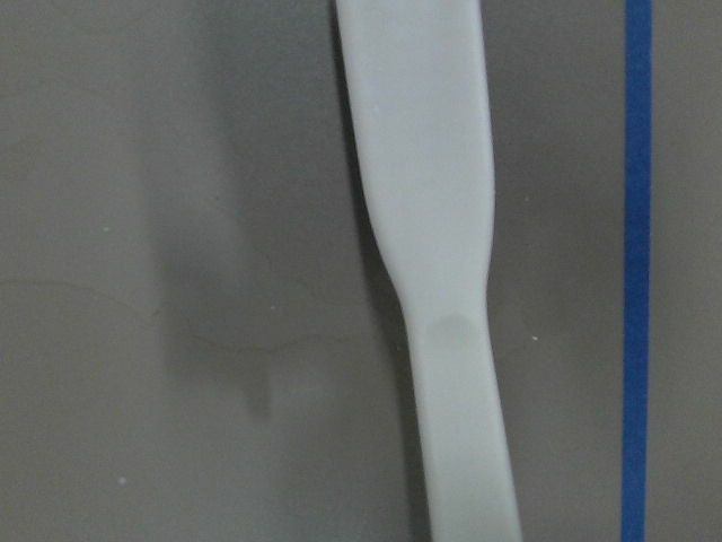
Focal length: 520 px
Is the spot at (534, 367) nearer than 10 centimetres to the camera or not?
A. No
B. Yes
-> A. No
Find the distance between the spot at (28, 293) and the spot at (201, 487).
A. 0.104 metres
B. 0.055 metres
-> A. 0.104 metres
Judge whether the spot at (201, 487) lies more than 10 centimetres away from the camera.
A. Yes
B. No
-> A. Yes
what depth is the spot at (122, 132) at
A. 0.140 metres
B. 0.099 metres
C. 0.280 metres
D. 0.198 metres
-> D. 0.198 metres
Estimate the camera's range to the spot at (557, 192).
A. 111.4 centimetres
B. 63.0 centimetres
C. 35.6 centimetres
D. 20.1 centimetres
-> D. 20.1 centimetres
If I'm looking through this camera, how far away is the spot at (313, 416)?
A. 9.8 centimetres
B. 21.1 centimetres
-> B. 21.1 centimetres
